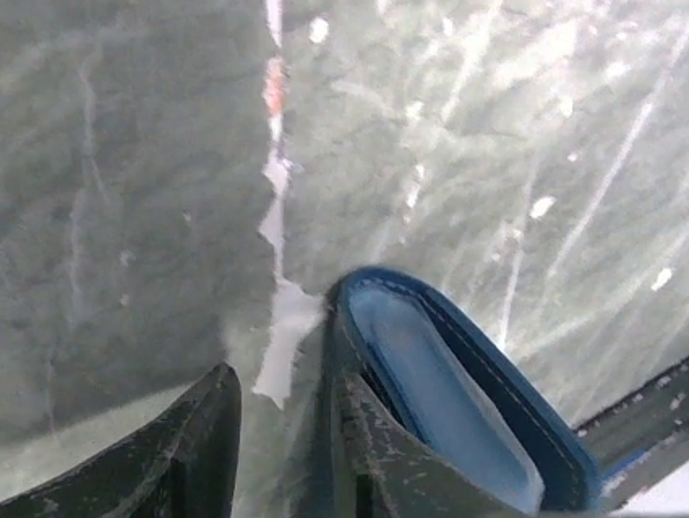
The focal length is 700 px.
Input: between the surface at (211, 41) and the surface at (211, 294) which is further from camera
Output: The surface at (211, 294).
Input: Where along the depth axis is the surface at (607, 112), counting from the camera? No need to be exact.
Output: 191 mm.
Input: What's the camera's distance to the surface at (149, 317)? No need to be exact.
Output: 134 mm.
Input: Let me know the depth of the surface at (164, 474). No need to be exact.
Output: 85 mm.
